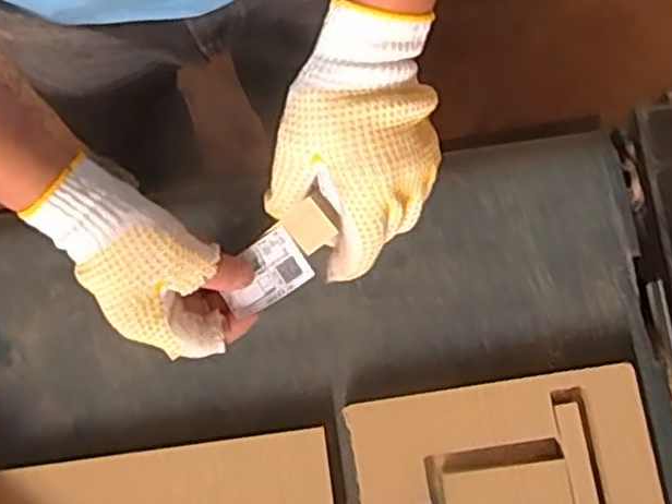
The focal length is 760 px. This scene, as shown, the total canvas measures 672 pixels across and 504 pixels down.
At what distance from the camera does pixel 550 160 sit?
61.1 cm

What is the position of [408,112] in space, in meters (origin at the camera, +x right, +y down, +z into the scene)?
(0.043, -0.082, 0.449)

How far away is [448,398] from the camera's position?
569mm

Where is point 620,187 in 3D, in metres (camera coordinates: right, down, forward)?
(0.227, -0.052, 0.615)

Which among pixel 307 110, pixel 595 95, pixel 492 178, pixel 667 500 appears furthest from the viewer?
pixel 595 95

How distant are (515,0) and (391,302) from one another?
97.5 cm

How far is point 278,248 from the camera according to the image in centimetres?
50.2

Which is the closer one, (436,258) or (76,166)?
(76,166)

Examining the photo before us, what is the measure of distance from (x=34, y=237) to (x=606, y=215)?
45.0 centimetres

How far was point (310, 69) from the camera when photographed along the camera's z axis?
44.8cm

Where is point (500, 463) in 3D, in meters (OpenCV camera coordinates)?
(0.119, 0.153, 0.557)

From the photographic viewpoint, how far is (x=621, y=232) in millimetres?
602

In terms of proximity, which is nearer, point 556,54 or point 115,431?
point 115,431

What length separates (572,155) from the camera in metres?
0.612

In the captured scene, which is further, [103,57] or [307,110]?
[103,57]

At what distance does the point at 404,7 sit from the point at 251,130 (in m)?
0.942

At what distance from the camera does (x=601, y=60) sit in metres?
1.376

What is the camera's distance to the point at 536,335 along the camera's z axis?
58.4 cm

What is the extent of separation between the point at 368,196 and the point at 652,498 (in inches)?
12.17

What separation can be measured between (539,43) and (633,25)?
18.1 centimetres

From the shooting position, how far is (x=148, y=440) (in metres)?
0.565

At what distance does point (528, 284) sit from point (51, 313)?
37.1cm

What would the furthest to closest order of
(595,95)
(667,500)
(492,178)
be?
1. (595,95)
2. (492,178)
3. (667,500)
